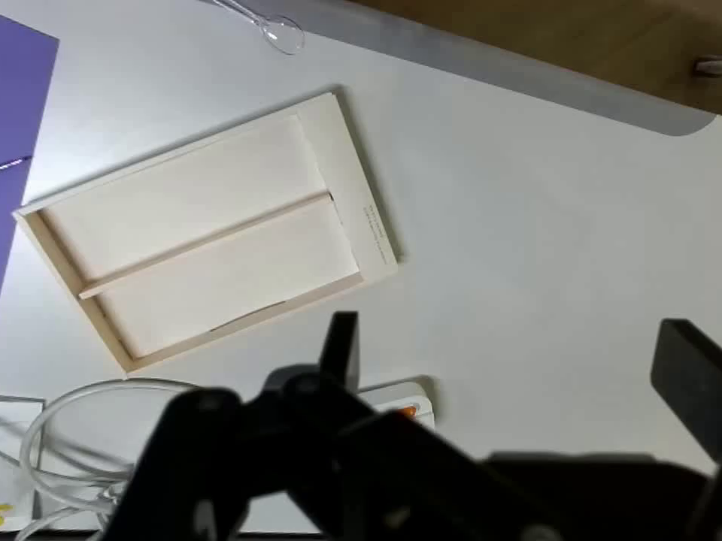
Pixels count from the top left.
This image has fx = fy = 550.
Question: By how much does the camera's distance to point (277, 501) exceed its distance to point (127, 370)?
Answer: Approximately 103 mm.

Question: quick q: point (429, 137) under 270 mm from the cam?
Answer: No.

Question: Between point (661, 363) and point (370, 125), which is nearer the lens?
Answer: Point (661, 363).

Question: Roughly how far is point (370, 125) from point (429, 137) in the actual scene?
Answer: Approximately 59 mm.

